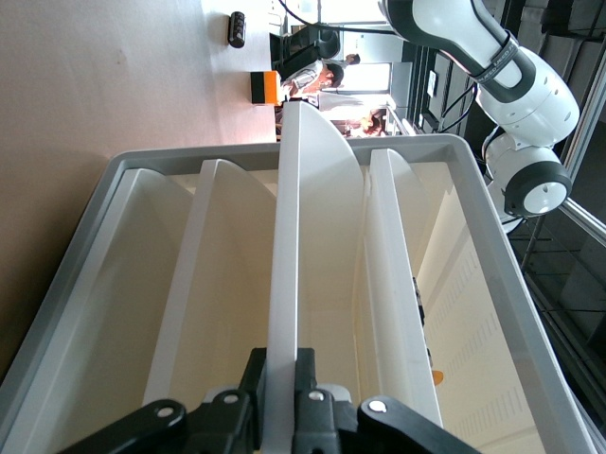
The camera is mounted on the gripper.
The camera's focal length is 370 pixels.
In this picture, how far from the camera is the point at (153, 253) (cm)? About 31.2cm
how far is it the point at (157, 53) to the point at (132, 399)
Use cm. About 33.8cm
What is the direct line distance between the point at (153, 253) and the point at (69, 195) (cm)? About 8.2cm
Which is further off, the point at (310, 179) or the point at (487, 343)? The point at (310, 179)
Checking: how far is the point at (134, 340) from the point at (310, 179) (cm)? About 18.5cm
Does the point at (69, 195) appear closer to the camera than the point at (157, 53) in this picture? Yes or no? Yes
